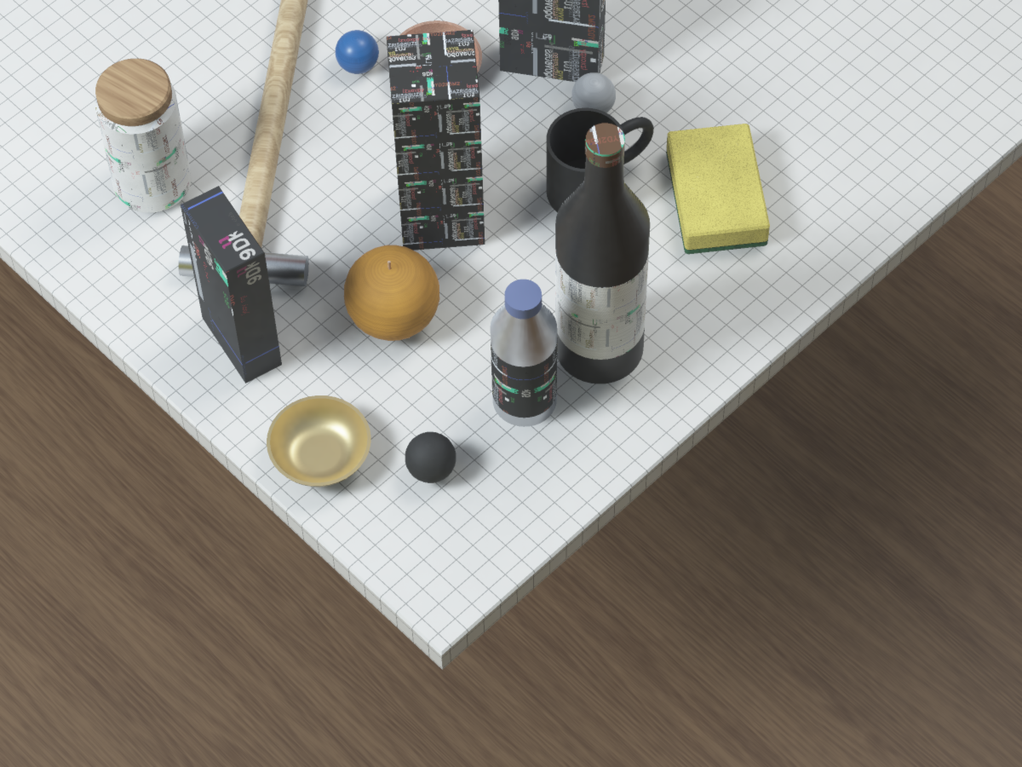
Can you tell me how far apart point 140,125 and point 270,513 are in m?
0.862

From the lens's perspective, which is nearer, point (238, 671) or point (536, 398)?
point (536, 398)

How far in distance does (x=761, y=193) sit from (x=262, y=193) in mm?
438

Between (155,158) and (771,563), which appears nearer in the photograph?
(155,158)

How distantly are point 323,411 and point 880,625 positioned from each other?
0.938 metres

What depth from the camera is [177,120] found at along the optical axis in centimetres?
243.4

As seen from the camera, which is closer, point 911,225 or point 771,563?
point 911,225

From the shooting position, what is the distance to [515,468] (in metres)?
2.372

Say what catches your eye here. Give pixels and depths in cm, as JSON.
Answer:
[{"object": "box", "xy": [437, 138], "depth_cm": 234.8}]

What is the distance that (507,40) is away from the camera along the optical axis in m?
2.546

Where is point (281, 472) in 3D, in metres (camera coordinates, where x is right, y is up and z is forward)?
(-0.190, -0.074, 2.343)

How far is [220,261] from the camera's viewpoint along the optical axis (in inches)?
89.56

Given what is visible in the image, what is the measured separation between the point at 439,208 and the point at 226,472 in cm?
85.3

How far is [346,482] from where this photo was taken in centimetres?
236.7

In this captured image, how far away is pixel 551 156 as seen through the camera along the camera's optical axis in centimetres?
244.5

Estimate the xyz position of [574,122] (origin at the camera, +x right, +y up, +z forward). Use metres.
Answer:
(0.056, 0.228, 2.480)

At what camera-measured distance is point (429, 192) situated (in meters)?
2.412

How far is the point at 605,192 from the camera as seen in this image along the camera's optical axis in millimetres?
2210
